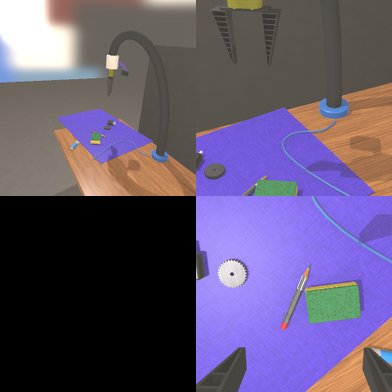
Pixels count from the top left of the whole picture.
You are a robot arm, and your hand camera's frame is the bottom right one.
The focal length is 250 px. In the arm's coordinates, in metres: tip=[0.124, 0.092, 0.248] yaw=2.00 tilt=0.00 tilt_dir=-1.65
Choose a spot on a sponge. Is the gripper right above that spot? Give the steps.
Sponge: pixel (333, 302)
Spot straight below the gripper: (305, 267)
Offset right in the image ≈ 0.047 m
Offset up in the image ≈ -0.053 m
Image right, in the arm's axes = (cos(yaw), sin(yaw)) = (cos(2.00), sin(2.00)) = (-0.416, 0.909)
Image up, in the arm's axes = (-sin(yaw), cos(yaw)) = (-0.909, -0.416)
Move = offset right × image right + offset up × image up = 0.047 × (-0.416, 0.909) + (-0.053) × (-0.909, -0.416) = (0.029, 0.065) m
Target = tip + move = (0.124, 0.092) + (0.029, 0.065) = (0.153, 0.157) m
Length of the move = √(0.029² + 0.065²) = 0.071 m
Lined up (within 0.02 m)? 0.071 ≥ 0.02, so no
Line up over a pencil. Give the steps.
Pencil: pixel (295, 299)
Spot straight below the gripper: (305, 267)
Offset right in the image ≈ -0.017 m
Offset up in the image ≈ -0.055 m
Image right, in the arm's axes = (cos(yaw), sin(yaw)) = (cos(2.00), sin(2.00)) = (-0.416, 0.909)
Image up, in the arm's axes = (-sin(yaw), cos(yaw)) = (-0.909, -0.416)
Move = offset right × image right + offset up × image up = -0.017 × (-0.416, 0.909) + (-0.055) × (-0.909, -0.416) = (0.057, 0.007) m
Target = tip + move = (0.124, 0.092) + (0.057, 0.007) = (0.181, 0.099) m
Length of the move = √(0.057² + 0.007²) = 0.057 m
Lined up to begin with (within 0.02 m)? 0.057 ≥ 0.02, so no
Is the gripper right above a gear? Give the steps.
Gear: pixel (235, 269)
Spot straight below the gripper: (305, 267)
Offset right in the image ≈ -0.119 m
Offset up in the image ≈ -0.002 m
Image right, in the arm's axes = (cos(yaw), sin(yaw)) = (cos(2.00), sin(2.00)) = (-0.416, 0.909)
Image up, in the arm's axes = (-sin(yaw), cos(yaw)) = (-0.909, -0.416)
Move = offset right × image right + offset up × image up = -0.119 × (-0.416, 0.909) + (-0.002) × (-0.909, -0.416) = (0.051, -0.107) m
Target = tip + move = (0.124, 0.092) + (0.051, -0.107) = (0.175, -0.015) m
Length of the move = √(0.051² + (-0.107)²) = 0.119 m
Lined up (within 0.02 m)? 0.119 ≥ 0.02, so no
